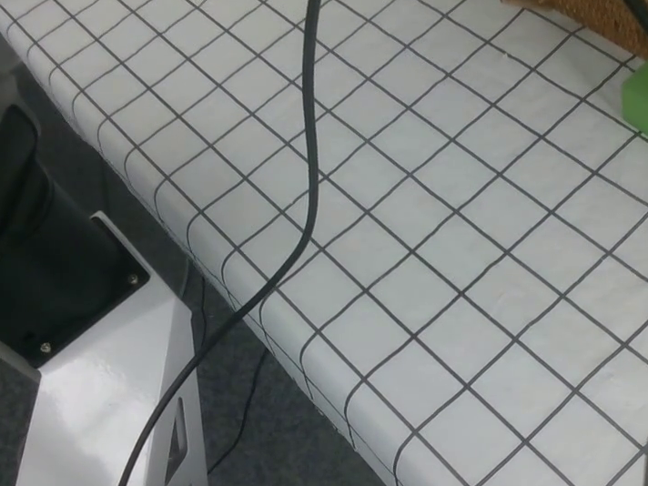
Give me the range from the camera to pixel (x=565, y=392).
approximately 17.5in
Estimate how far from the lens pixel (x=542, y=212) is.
approximately 20.3in
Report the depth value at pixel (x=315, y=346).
approximately 20.3in
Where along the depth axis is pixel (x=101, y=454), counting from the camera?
approximately 22.0in
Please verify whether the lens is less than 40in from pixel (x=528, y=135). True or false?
true
